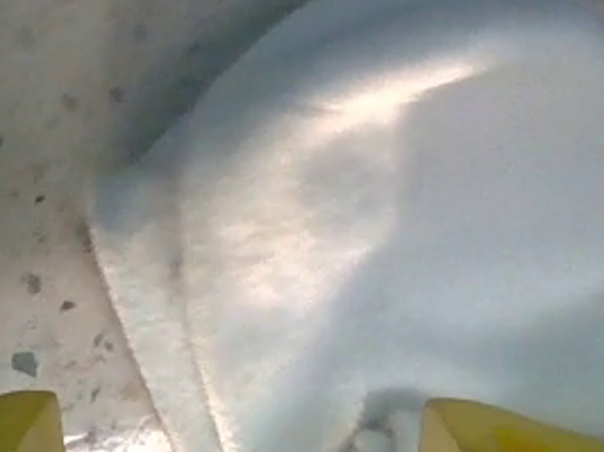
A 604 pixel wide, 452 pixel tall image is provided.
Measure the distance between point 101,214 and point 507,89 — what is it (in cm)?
6.3

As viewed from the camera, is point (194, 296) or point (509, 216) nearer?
point (194, 296)

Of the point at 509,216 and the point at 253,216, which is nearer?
the point at 253,216

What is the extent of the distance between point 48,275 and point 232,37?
4.4cm

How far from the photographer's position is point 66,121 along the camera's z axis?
4.78 inches

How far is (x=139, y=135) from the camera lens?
12.6 centimetres

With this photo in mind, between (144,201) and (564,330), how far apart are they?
0.267 ft

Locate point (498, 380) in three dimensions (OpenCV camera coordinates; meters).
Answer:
(0.033, 0.026, 0.160)

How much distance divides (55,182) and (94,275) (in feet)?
0.050

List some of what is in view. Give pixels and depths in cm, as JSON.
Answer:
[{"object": "white sock", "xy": [409, 235], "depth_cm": 14.0}]

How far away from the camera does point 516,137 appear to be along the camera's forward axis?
0.462 ft

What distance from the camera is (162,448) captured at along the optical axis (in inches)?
5.53

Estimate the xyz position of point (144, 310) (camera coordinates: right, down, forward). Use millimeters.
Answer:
(-23, 12, 130)

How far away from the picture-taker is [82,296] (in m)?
0.129

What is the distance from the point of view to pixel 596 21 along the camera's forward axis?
15.5cm

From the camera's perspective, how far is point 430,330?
0.492 ft

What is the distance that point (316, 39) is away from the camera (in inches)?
4.75
